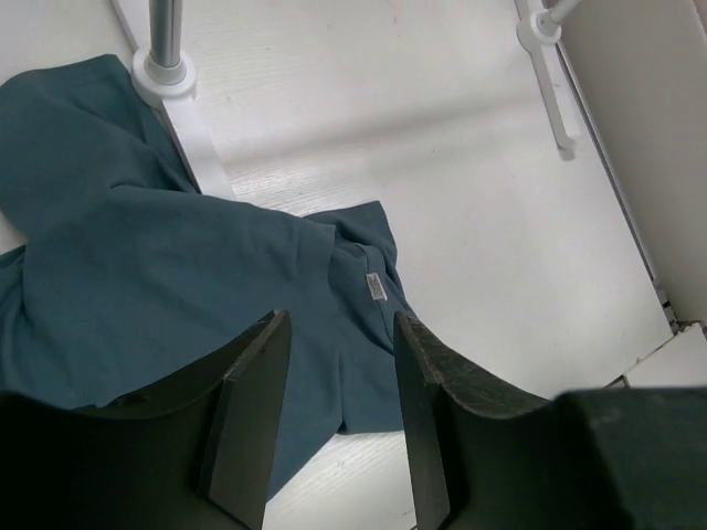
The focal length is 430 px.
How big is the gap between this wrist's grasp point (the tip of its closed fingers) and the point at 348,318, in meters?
0.279

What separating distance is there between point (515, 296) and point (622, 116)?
358 millimetres

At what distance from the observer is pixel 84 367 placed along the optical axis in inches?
13.37

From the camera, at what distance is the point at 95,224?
340 mm

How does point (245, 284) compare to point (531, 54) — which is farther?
point (531, 54)

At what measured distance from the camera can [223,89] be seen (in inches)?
17.53

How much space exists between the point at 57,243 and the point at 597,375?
24.78 inches

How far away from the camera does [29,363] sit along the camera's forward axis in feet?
1.083

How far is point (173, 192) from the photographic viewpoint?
35.8 cm

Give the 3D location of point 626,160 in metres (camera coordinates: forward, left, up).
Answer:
(0.672, -0.425, 0.174)

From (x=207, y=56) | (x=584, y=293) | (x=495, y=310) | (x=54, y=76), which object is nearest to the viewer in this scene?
(x=54, y=76)

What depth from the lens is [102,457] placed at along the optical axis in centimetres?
4.6

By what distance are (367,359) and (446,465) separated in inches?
14.54

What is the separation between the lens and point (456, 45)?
0.575 metres

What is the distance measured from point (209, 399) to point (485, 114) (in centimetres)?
58.6

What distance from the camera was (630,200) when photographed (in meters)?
0.687

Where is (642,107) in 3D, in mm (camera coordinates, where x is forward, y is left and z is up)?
(629, -420, 241)

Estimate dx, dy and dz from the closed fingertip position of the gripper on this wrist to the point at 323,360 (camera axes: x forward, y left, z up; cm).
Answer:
(24.9, 2.5, -6.6)

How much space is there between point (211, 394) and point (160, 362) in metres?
0.315

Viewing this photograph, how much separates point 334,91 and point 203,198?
21.8 centimetres

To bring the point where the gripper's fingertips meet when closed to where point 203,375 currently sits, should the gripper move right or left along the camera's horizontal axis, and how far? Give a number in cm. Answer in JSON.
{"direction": "left", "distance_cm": 2.6}

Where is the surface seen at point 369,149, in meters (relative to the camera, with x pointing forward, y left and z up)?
(0.500, -0.015, 0.141)

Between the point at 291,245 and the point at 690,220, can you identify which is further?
the point at 690,220

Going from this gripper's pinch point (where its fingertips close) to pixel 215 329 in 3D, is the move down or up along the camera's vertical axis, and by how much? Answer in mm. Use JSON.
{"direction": "down", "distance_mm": 35}

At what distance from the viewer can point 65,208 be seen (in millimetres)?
342

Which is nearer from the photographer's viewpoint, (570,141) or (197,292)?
(197,292)

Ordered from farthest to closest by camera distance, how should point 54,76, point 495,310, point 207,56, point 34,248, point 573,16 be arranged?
point 573,16, point 495,310, point 207,56, point 54,76, point 34,248
